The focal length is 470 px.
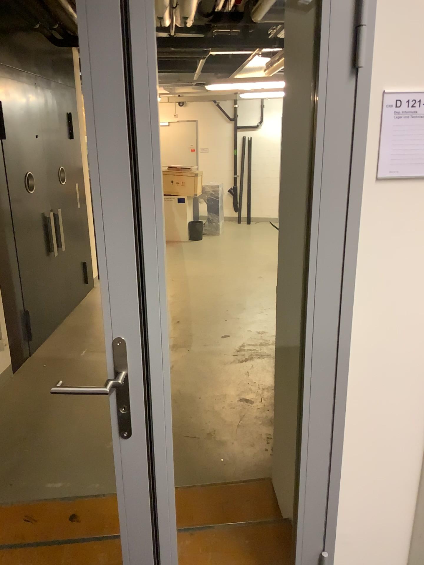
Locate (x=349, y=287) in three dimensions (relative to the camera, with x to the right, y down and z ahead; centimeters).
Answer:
(39, 3, 132)

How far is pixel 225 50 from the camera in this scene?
3.12 meters

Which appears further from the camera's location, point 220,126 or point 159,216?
point 220,126

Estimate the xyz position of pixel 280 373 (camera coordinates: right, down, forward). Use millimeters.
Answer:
(311, 434, 2107)

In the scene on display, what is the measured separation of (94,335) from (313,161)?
9.30 feet

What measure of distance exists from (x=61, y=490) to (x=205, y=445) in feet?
2.93

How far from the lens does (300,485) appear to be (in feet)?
4.97

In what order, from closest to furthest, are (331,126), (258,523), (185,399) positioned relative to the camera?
(331,126) < (258,523) < (185,399)

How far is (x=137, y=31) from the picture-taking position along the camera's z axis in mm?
1093

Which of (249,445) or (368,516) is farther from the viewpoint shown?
(249,445)

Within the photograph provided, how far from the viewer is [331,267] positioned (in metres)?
1.29

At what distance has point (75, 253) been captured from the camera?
3486 millimetres

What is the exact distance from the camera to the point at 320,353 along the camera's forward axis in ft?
4.45

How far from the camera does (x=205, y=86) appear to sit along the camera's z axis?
3.19m

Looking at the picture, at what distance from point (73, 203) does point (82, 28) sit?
8.13 ft

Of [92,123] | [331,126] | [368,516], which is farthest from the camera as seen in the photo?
[368,516]

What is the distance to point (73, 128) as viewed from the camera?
124 inches

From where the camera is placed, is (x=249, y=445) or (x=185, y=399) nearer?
(x=249, y=445)

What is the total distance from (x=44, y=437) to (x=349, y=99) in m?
2.89

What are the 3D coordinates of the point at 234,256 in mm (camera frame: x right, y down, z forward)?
(171, -151, 3498)

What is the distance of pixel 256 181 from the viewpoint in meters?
3.40

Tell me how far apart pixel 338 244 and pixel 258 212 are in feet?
7.30

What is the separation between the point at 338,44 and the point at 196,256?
2.42 m
